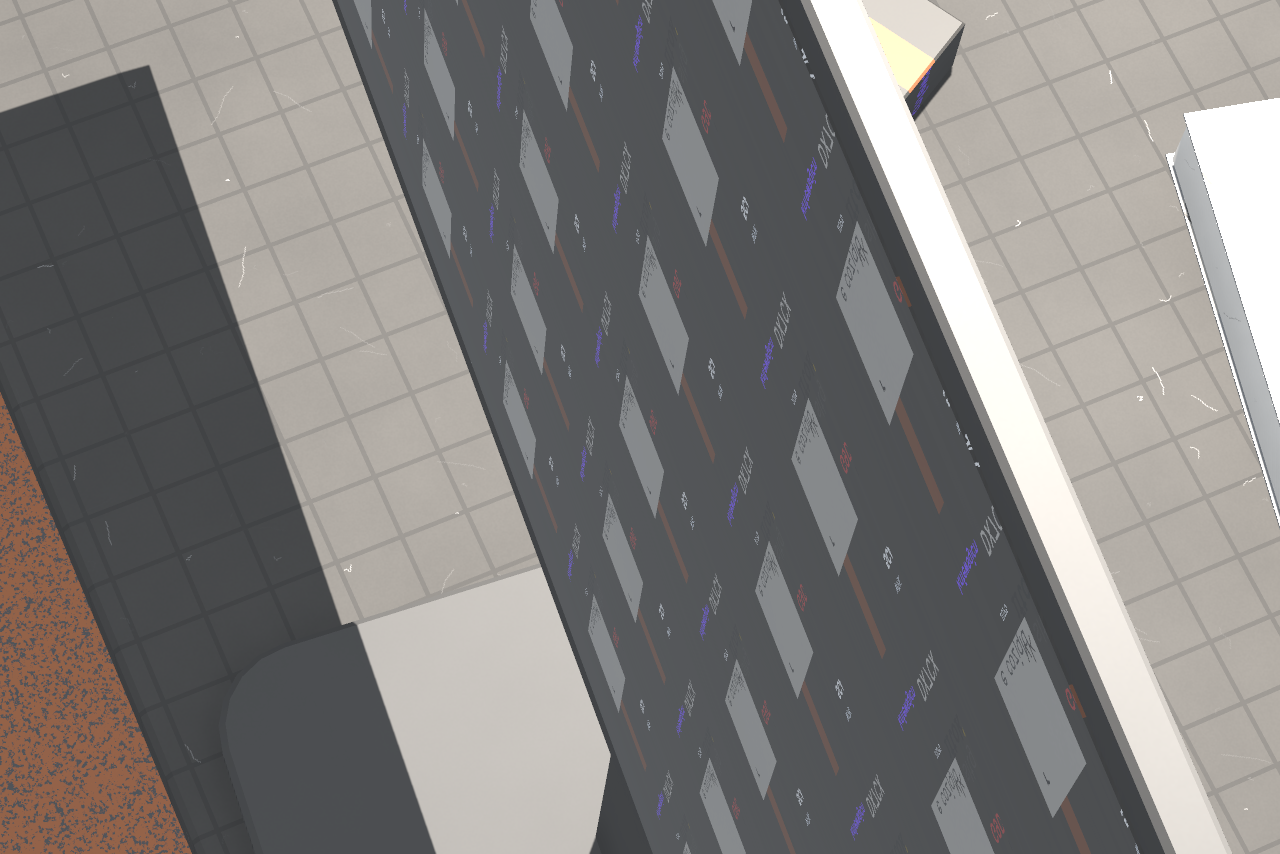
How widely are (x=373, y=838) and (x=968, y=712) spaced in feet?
1.567

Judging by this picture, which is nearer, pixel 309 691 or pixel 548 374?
pixel 548 374

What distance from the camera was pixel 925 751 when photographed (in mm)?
521

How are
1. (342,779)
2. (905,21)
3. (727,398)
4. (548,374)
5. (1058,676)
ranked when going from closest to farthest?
(1058,676), (727,398), (548,374), (342,779), (905,21)

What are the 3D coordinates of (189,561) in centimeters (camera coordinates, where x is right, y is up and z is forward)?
(-13.0, -3.9, 98.5)

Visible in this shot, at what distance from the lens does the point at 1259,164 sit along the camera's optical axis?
1028mm

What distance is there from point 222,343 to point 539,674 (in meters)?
0.142

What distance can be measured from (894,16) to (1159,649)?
209 mm

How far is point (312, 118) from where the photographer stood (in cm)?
104.4

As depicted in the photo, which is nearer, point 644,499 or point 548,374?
point 644,499

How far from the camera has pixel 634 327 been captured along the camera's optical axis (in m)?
0.638

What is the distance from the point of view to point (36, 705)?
1707 mm

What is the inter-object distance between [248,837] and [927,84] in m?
0.310

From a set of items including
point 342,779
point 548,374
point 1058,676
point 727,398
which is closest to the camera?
point 1058,676

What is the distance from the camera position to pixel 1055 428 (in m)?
1.019

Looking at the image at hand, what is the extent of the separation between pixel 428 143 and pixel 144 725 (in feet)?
0.778

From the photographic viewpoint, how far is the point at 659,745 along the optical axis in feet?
2.449

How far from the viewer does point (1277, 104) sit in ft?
3.399

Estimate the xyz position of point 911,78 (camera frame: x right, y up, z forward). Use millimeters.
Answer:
(82, 105, 1031)

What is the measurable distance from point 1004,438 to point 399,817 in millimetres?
531

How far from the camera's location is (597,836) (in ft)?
3.104

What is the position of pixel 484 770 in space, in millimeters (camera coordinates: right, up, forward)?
(-44, -96, 956)

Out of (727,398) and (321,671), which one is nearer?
(727,398)
